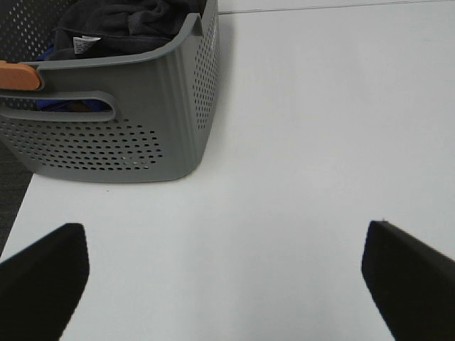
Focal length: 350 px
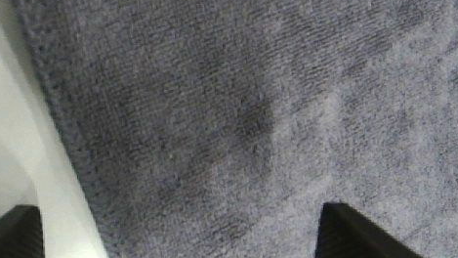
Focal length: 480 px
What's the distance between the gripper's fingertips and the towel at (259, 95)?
Close to 50 millimeters.
